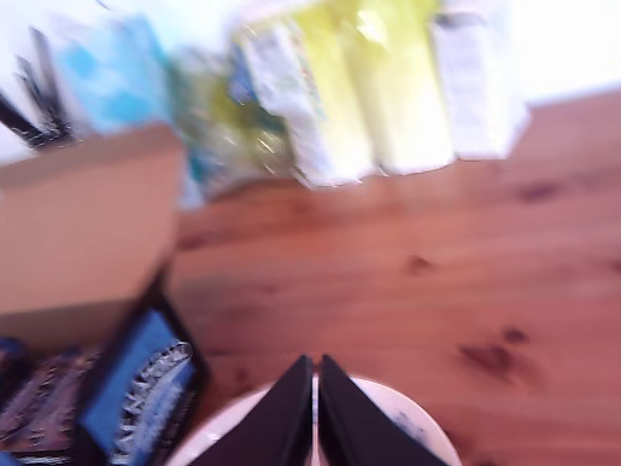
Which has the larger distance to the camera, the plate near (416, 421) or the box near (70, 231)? box
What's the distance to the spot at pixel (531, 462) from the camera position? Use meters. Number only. 0.311
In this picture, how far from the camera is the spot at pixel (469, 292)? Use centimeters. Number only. 45.0
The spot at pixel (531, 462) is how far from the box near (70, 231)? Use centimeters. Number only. 41.1
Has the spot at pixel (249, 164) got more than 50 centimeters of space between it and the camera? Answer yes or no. Yes.
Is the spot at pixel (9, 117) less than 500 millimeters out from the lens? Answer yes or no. No.
